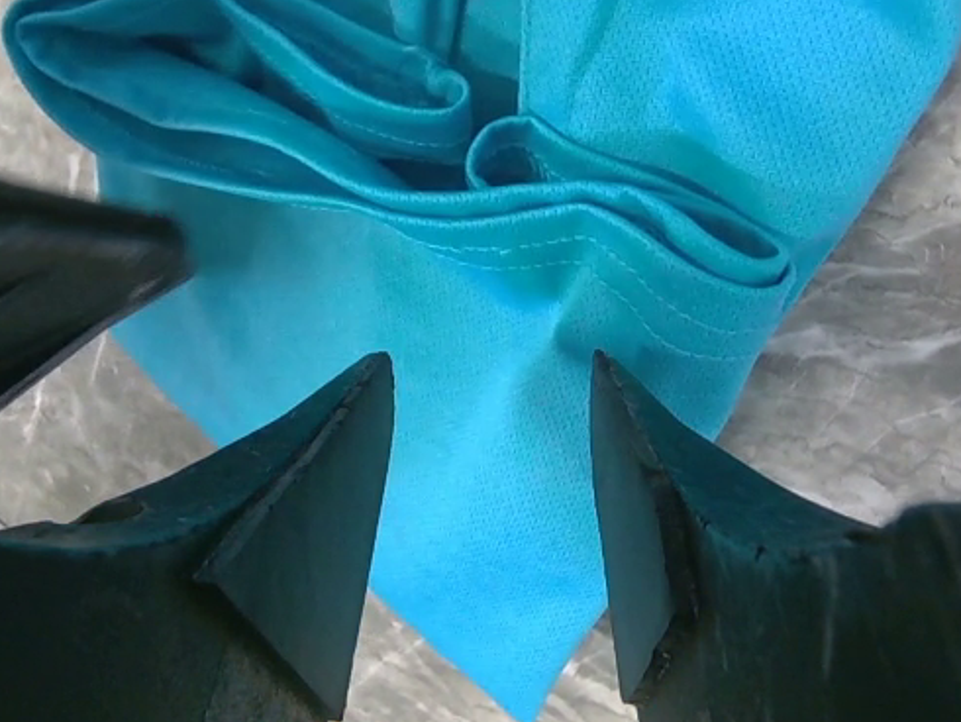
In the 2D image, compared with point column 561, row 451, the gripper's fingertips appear higher.
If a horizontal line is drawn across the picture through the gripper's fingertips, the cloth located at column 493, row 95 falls above it.
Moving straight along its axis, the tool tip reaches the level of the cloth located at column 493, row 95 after 7.5 cm.
